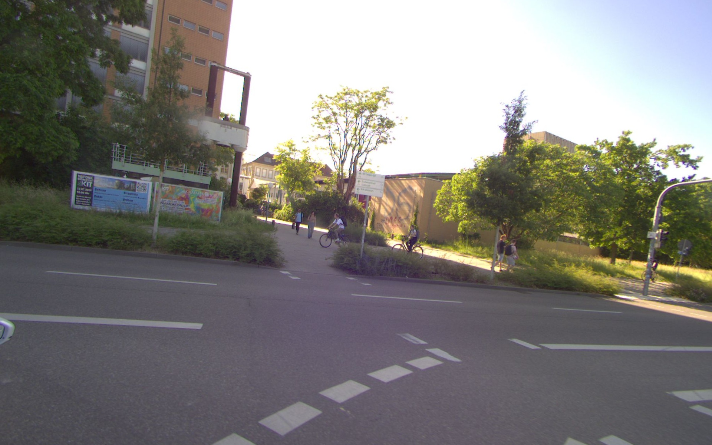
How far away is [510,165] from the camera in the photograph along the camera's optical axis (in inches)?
523

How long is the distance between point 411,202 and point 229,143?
1642 cm

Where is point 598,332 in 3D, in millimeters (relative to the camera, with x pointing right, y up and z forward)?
(5212, -2079, 7924)

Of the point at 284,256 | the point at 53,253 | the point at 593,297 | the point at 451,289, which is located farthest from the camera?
the point at 593,297

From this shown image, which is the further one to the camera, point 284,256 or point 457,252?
point 457,252

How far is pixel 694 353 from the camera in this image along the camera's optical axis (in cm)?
699

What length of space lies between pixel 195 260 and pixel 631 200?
1338 inches

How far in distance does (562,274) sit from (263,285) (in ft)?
43.4

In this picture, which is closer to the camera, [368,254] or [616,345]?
[616,345]

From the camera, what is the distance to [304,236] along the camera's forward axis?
24032 millimetres

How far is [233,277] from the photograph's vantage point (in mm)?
8994

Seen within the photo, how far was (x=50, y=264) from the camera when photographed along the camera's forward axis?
303 inches

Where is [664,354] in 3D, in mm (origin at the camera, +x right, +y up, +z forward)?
(5560, -2130, 6632)

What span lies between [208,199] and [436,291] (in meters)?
14.5

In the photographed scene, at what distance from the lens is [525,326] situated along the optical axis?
7.54m

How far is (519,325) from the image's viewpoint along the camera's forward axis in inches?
299

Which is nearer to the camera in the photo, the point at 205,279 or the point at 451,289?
the point at 205,279

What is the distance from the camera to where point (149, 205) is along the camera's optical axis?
61.1ft

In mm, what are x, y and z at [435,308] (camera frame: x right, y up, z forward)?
(1749, -1653, 8256)

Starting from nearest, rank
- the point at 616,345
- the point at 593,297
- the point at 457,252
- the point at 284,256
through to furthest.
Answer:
the point at 616,345 < the point at 284,256 < the point at 593,297 < the point at 457,252

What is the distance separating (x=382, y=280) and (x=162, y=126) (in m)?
7.87

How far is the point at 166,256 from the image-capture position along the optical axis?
403 inches

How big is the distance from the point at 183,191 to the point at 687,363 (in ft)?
66.9
